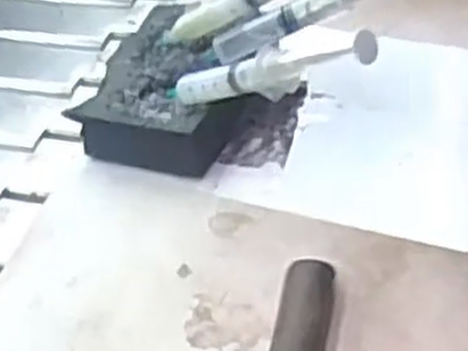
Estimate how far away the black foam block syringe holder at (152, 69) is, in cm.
54.0
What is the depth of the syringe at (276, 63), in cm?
45.3
